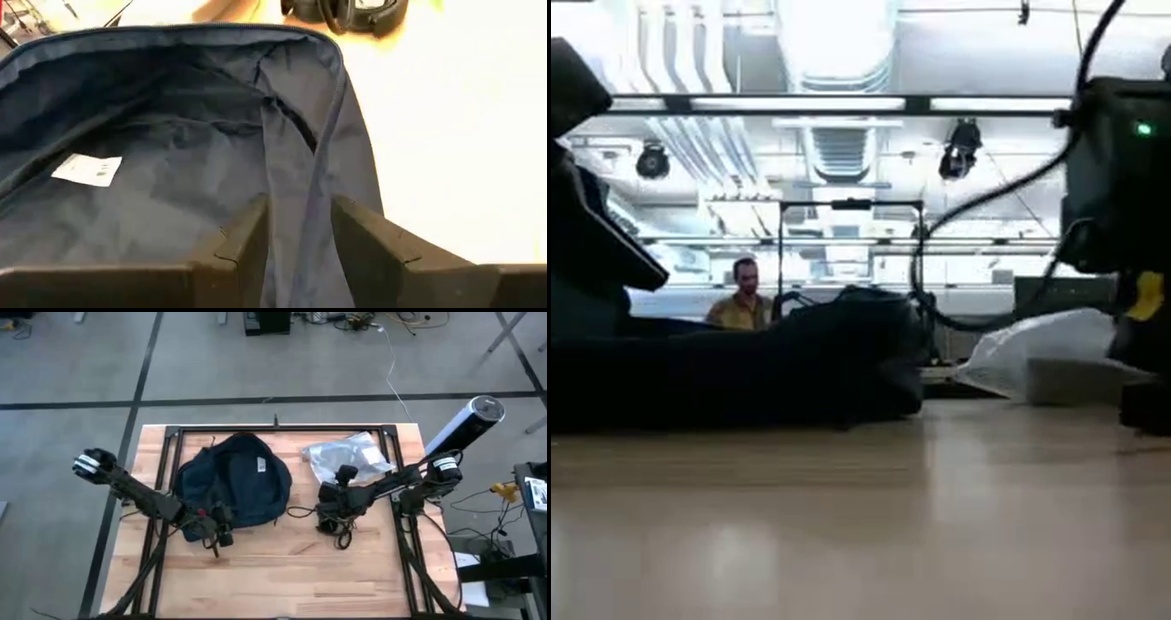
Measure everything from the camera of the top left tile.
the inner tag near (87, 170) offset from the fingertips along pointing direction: 6 in
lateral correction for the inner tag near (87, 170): left
